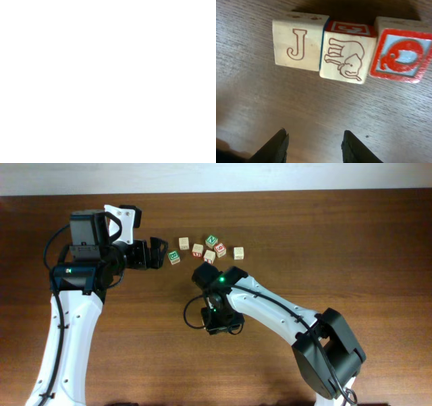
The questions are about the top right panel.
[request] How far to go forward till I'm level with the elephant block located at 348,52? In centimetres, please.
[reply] 1.6 cm
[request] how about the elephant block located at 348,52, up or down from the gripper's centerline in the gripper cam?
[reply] up
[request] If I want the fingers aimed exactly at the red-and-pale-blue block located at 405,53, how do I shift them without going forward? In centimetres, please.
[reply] right 5.0 cm and up 5.0 cm
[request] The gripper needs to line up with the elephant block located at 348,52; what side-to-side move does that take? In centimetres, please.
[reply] right 2.0 cm
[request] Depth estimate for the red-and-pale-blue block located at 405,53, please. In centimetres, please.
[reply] 8.3 cm
